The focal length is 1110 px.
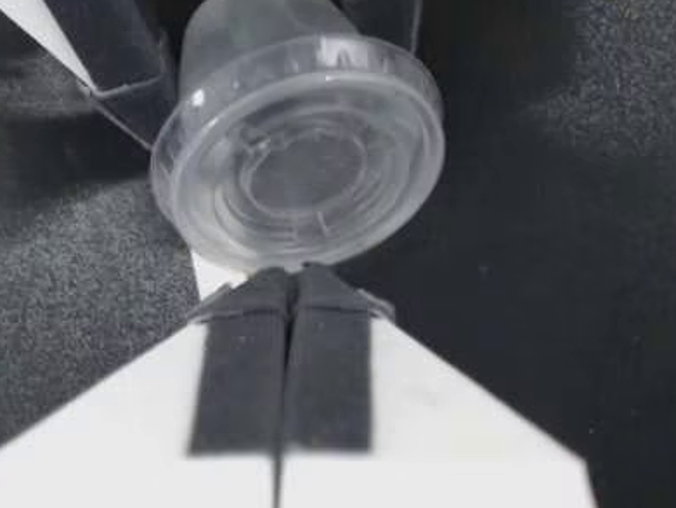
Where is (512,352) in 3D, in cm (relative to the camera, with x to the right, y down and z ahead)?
(3.0, 1.7, 18.9)

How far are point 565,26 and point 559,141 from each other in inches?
0.84

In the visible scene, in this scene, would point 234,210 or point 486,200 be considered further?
point 486,200

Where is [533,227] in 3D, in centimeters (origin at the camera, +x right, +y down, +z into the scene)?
(3.4, -0.4, 19.4)

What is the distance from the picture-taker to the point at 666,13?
0.199 metres

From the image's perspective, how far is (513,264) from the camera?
0.193m

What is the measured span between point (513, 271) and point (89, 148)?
82mm

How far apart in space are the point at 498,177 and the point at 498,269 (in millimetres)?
17

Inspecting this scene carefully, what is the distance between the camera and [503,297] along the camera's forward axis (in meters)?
0.192

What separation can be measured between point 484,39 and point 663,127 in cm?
3.5

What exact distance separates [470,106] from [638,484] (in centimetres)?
7.1

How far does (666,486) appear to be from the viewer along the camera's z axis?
0.181 m

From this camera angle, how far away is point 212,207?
158 mm

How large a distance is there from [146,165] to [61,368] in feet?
0.134

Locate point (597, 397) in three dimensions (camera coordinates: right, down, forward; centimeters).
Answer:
(4.3, 2.4, 18.6)

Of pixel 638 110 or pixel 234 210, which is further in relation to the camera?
pixel 638 110

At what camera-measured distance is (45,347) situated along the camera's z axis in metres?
0.201

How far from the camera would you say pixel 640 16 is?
0.656 ft

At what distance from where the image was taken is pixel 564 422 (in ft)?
0.608

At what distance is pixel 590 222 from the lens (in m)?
0.193

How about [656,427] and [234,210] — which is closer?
[234,210]
